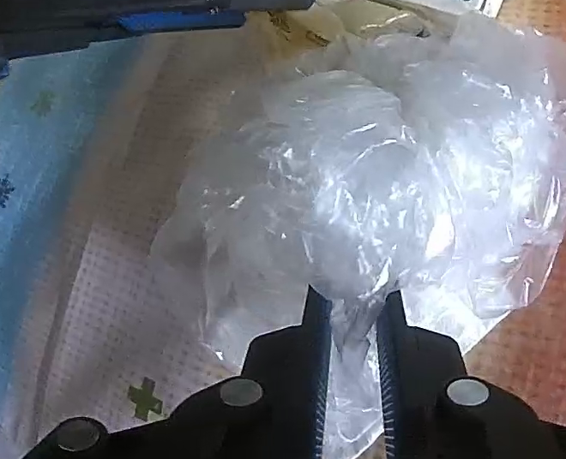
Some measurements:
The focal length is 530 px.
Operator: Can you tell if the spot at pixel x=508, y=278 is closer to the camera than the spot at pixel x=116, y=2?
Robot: Nope.
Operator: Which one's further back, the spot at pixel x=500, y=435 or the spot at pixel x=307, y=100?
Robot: The spot at pixel x=307, y=100.
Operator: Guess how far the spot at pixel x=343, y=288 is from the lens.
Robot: 11.1 centimeters.
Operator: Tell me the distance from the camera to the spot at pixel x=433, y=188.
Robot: 10.9 centimeters.
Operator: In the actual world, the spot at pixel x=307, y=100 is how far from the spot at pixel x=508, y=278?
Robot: 7.1 centimeters.
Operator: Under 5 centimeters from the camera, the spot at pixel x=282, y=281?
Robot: Nope.
